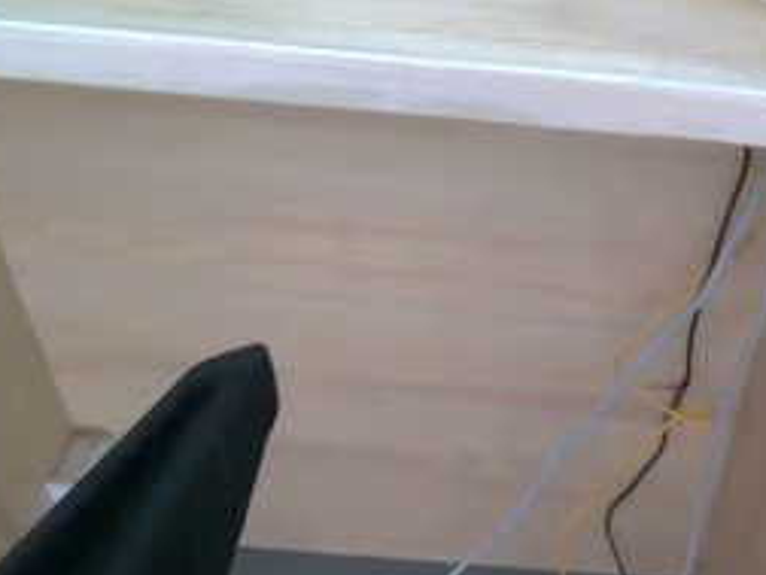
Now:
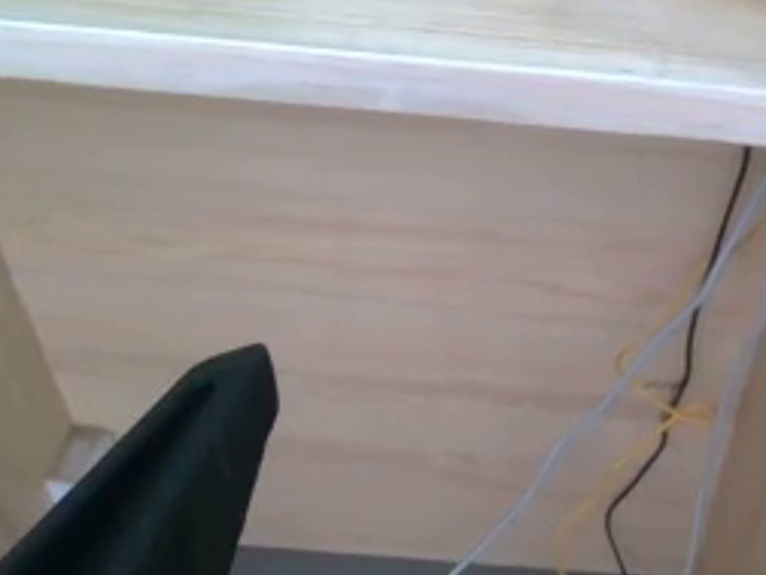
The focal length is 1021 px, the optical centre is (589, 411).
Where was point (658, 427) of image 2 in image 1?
[658, 428]
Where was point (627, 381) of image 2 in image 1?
[627, 383]
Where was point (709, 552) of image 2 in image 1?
[709, 553]
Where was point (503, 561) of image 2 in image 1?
[503, 562]
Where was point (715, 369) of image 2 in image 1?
[715, 370]
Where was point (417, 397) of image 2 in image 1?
[418, 398]
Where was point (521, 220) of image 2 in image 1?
[521, 221]
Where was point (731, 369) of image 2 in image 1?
[730, 371]
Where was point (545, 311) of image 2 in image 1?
[545, 313]
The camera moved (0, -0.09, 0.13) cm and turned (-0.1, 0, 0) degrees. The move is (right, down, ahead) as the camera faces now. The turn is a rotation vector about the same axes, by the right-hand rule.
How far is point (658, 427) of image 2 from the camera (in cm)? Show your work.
Match in image 1: (658, 428)
Lens distortion: small
Without the rotation = (658, 428) rotated by (0.1, 0, 0) degrees = (658, 426)
Parallax in y = 426 − 427 = -1 px, too small to triangulate
Depth by eye ≈ 110.7 cm
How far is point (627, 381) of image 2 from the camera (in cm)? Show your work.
Match in image 1: (627, 383)
Lens distortion: small
Without the rotation = (627, 383) rotated by (0.1, 0, 0) degrees = (627, 381)
Parallax in x = 627 − 627 = 0 px, too small to triangulate
Depth by eye ≈ 105.8 cm
